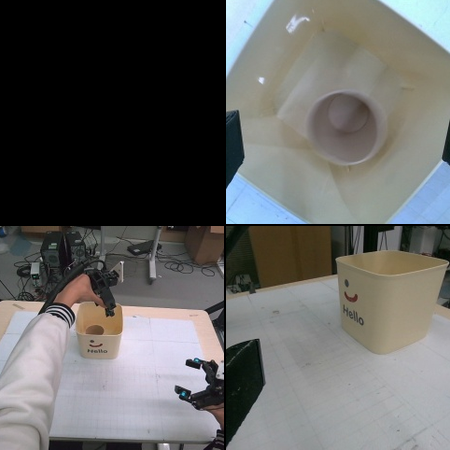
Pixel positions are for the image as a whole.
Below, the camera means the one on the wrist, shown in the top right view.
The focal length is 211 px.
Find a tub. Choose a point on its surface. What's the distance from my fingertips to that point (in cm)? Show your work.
Where the fingertips would meet: pixel (340, 121), depth ≈ 11.4 cm
Tub: pixel (427, 79), depth ≈ 20.4 cm
Ahead = object depth − fingertip depth = 20.4 − 11.4 = 9.0 cm
Right of the fingertips ≈ 9.3 cm
Down from the fingertips ≈ -3.5 cm
Total distance = √(ahead² + right² + down²) = √(9.0² + 9.3² + (-3.5)²) = 13.4 cm
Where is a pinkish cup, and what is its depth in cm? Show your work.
Pixel: (346, 126)
Opposite edges: (307, 127), (386, 127)
Size in pixels = 386 − 307 = 79 px
Physical size ≈ 10.5 cm
Distance = focal length × physical size / size in pixels = 211 × 10.5 / 79 = 28.0 cm
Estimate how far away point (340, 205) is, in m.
0.199
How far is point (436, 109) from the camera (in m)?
0.186
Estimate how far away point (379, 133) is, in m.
0.274
